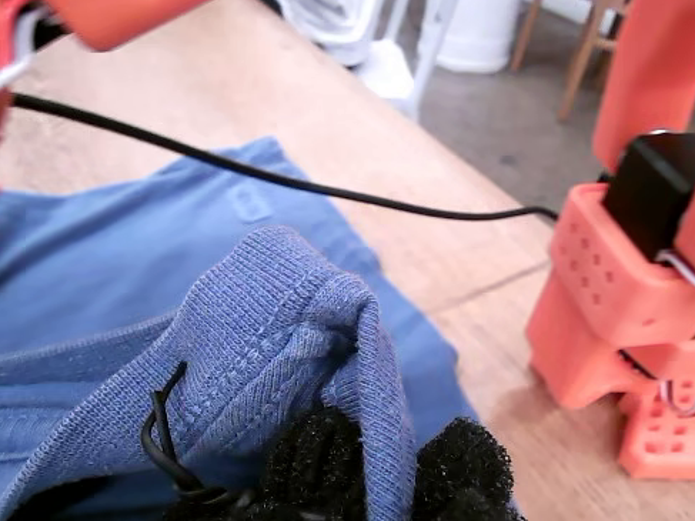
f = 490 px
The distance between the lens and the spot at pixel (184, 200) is 33 centimeters.
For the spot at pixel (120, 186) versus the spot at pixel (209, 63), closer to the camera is the spot at pixel (120, 186).
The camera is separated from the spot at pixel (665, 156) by 13 centimeters.
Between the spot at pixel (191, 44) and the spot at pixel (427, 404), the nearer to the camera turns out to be the spot at pixel (427, 404).
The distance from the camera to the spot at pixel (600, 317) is 14 centimeters.
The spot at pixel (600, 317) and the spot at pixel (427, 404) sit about 9 centimeters from each other.
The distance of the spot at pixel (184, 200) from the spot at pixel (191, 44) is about 32 centimeters.
